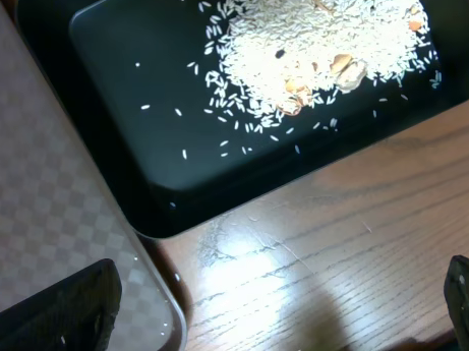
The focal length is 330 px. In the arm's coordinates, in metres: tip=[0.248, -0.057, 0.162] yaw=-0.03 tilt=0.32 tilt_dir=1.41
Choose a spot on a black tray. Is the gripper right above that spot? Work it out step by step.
Black tray: pixel (128, 25)
Going straight down, the gripper lands at: (267, 191)
Gap right in the image ≈ -0.105 m
Gap up in the image ≈ 0.122 m
Image right, in the arm's axes = (cos(yaw), sin(yaw)) = (cos(-0.03), sin(-0.03)) = (1.000, -0.030)
Image up, in the arm's axes = (-sin(yaw), cos(yaw)) = (0.030, 1.000)
Move = gap right · image right + gap up · image up = -0.105 · (1.000, -0.030) + 0.122 · (0.030, 1.000) = (-0.101, 0.125) m
Target = tip + move = (0.248, -0.057) + (-0.101, 0.125) = (0.147, 0.068) m
Distance to move = √((-0.101)² + 0.125²) = 0.161 m
Lined up (within 0.02 m)? 0.161 ≥ 0.02, so no
